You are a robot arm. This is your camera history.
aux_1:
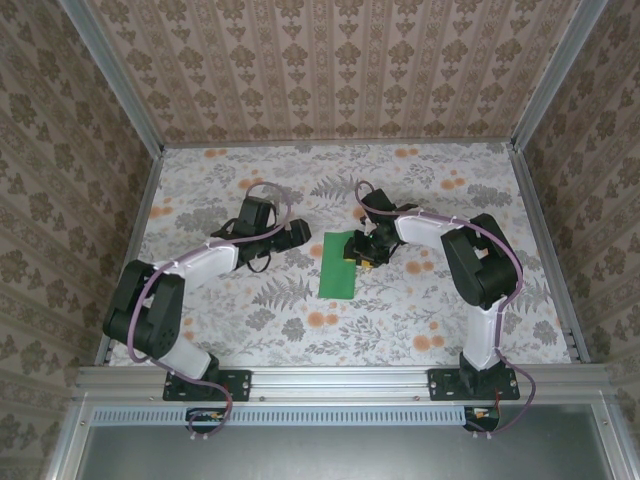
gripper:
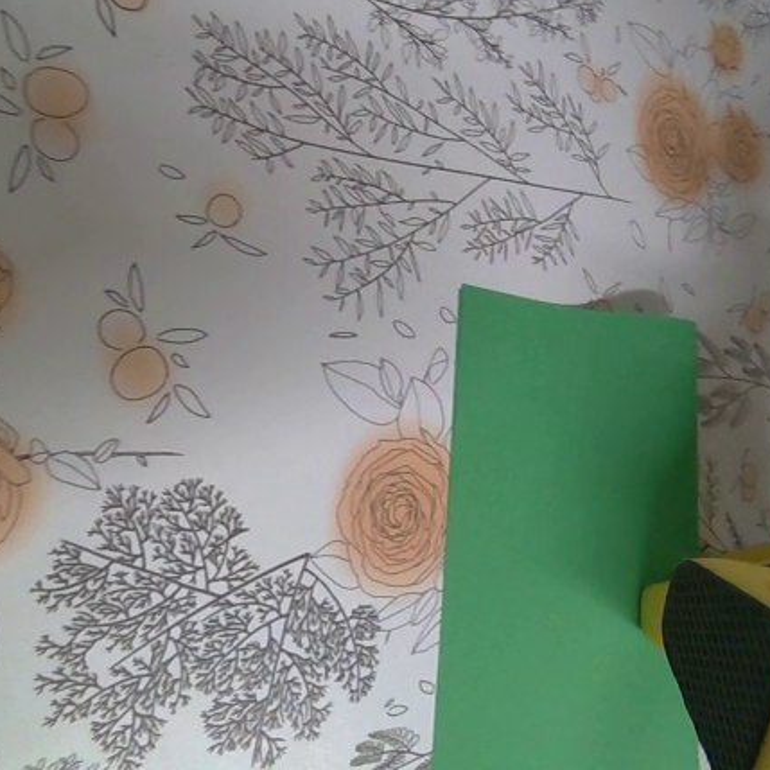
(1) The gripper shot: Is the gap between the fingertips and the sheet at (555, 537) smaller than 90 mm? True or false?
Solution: false
